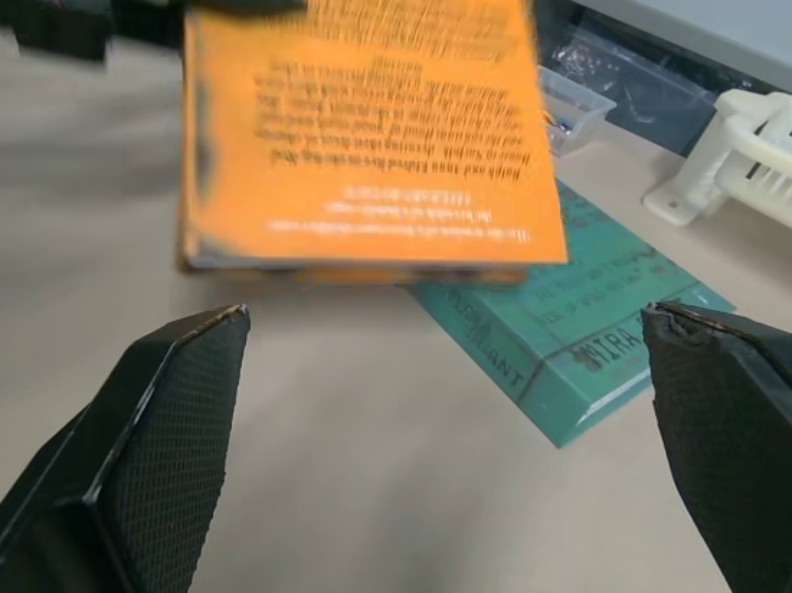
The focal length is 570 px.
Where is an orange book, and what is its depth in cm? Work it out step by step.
Pixel: (365, 131)
Edges: (186, 99), (540, 99)
Apparent size = 540 - 186 = 354 px
True size ≈ 15.3 cm
Distance from the camera = focal length · true size / apparent size = 570 · 15.3 / 354 = 24.6 cm
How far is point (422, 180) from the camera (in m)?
0.230
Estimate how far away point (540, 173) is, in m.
0.255
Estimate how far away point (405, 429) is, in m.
0.250
